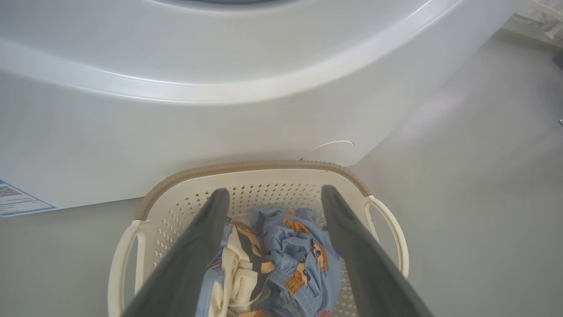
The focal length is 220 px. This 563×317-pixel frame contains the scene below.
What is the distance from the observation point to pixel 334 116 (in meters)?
0.26

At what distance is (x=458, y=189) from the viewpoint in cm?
52.0

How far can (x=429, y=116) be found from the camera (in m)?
0.65

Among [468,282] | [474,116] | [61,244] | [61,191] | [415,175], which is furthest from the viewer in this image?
[474,116]

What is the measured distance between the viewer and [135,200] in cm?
34.8

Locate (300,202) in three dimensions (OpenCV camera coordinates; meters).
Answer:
(0.034, 0.078, 0.353)

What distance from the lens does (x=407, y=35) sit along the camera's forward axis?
0.19 meters

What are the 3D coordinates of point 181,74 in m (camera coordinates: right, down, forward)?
(-0.077, -0.063, 0.171)

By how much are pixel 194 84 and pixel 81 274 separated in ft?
1.06

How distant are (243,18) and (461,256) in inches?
22.36

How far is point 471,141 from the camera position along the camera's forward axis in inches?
24.79

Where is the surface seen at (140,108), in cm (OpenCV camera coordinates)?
(-11.1, -3.7, 17.4)

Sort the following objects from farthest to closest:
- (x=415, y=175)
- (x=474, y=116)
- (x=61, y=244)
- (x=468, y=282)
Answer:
(x=474, y=116)
(x=415, y=175)
(x=468, y=282)
(x=61, y=244)

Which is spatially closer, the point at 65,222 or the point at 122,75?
the point at 122,75

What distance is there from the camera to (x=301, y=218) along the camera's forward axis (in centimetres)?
34.7

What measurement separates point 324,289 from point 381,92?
23.1 centimetres

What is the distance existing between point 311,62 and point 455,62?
0.16 metres

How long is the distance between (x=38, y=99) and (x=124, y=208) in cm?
25.2

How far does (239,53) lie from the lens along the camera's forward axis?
171 mm

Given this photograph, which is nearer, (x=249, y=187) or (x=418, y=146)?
(x=249, y=187)

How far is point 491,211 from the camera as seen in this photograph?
50.4 centimetres

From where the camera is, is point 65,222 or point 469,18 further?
point 65,222

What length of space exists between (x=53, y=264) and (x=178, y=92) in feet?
1.08
